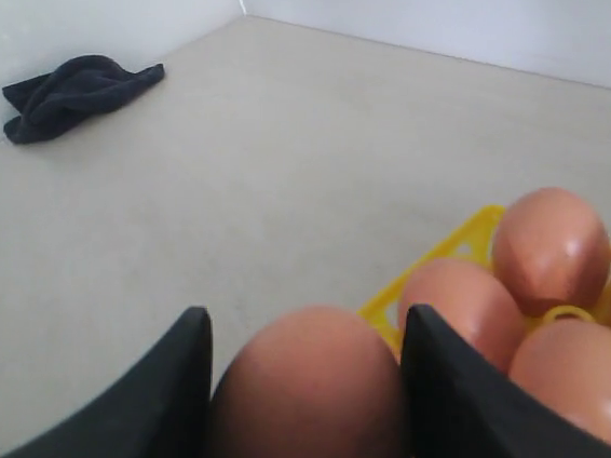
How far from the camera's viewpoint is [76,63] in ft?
2.25

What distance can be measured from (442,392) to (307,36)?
0.63 metres

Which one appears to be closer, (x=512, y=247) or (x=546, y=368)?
(x=546, y=368)

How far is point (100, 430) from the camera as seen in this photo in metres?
0.07

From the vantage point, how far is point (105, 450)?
0.07 meters

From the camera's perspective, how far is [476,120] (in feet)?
1.31

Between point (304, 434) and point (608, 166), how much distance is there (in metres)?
0.30

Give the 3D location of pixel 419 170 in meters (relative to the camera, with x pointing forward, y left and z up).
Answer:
(0.374, -0.081, 0.042)

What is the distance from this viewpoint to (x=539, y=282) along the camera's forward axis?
200mm

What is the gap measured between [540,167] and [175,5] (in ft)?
1.99

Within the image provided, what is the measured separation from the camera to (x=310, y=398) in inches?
3.68

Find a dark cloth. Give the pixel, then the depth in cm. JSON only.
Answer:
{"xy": [77, 89], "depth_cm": 66.2}

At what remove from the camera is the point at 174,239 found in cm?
40.6

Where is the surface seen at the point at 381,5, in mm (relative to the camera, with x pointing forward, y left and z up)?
(533, -77, 227)

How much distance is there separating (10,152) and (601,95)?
2.156 feet

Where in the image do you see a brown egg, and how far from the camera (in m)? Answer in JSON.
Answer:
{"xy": [308, 399], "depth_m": 0.093}

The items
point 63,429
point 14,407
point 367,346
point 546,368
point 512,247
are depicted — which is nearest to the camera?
point 63,429

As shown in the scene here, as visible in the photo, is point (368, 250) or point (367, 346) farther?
point (368, 250)

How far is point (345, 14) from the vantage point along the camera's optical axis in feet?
1.94
